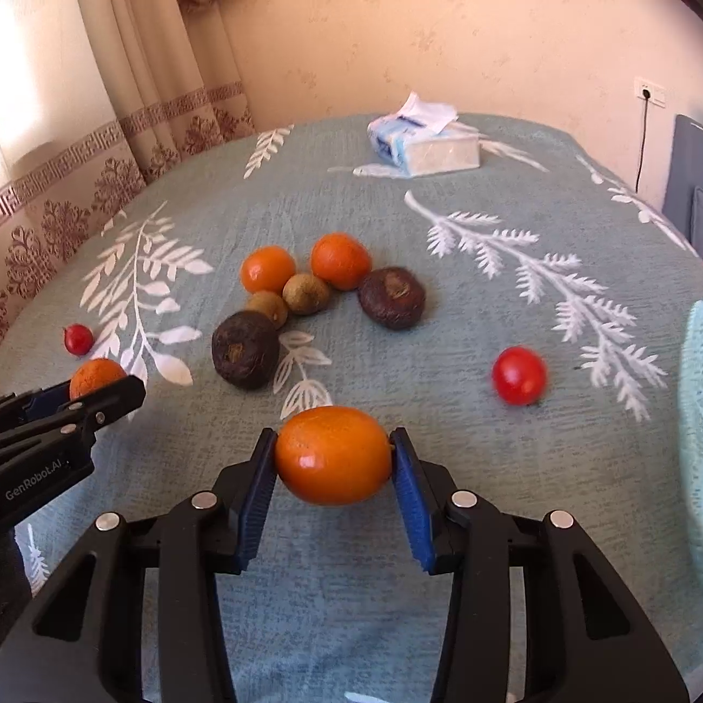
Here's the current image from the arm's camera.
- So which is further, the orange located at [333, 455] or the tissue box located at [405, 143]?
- The tissue box is more distant.
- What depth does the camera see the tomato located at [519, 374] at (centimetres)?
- The tomato located at [519, 374] sits about 13.0 cm away.
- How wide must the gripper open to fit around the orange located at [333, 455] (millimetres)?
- About 39 mm.
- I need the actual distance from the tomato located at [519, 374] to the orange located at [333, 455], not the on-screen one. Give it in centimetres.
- I get 9.1 cm.
